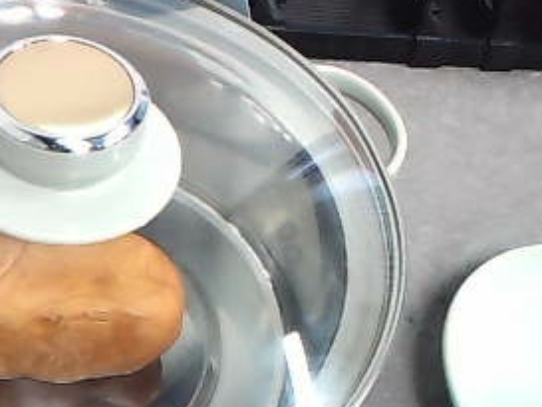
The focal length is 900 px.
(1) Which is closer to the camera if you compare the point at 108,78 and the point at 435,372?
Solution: The point at 108,78 is closer.
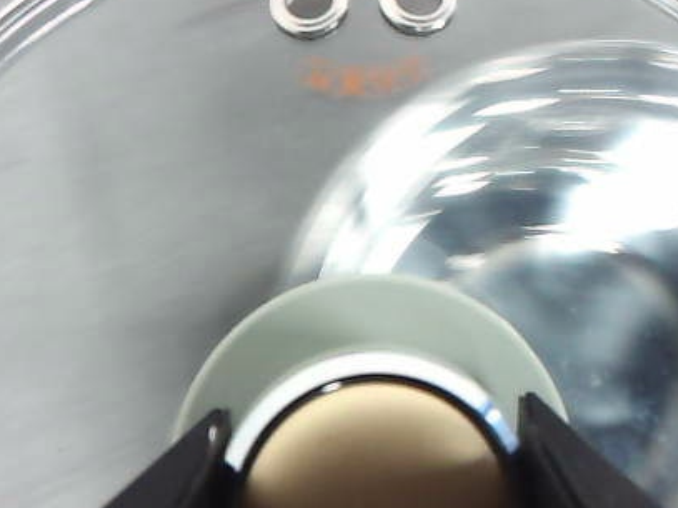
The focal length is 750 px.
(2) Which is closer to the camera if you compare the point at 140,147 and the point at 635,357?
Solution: The point at 635,357 is closer.
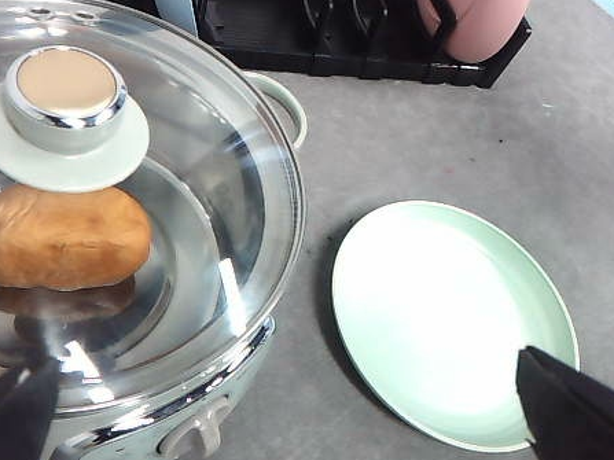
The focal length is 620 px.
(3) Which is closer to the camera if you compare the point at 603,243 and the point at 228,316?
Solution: The point at 228,316 is closer.
